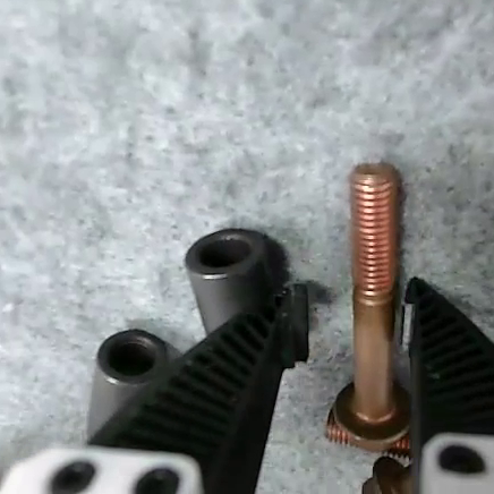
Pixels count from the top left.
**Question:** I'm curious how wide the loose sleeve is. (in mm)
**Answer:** 23 mm

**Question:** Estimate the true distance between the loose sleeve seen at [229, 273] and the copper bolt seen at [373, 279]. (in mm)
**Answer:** 32 mm

